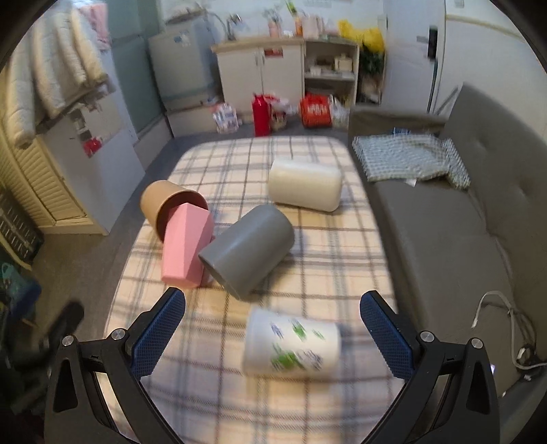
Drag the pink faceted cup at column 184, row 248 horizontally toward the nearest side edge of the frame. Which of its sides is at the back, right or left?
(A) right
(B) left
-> (A)
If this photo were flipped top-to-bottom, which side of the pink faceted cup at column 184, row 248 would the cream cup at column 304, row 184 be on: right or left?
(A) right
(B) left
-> (A)
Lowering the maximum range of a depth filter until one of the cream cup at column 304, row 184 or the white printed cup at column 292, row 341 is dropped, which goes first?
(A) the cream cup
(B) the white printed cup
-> (A)
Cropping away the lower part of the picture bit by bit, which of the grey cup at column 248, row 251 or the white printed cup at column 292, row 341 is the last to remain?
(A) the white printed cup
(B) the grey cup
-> (B)
